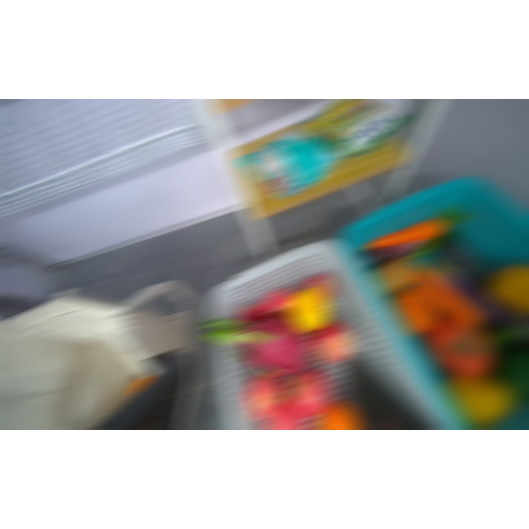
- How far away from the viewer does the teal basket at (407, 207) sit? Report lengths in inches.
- 13.6 inches
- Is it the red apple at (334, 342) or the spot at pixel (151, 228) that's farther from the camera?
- the spot at pixel (151, 228)
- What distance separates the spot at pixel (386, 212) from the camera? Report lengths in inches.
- 13.6 inches
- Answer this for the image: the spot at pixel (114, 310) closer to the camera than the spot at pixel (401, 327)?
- yep
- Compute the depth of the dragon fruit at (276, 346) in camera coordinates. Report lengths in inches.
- 11.7 inches
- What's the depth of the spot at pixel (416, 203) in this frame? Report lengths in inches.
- 13.6 inches
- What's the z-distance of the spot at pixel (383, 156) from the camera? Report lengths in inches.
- 12.8 inches
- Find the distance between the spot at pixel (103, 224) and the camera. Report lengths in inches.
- 22.3 inches
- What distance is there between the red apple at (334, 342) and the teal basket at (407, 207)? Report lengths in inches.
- 10.6 inches
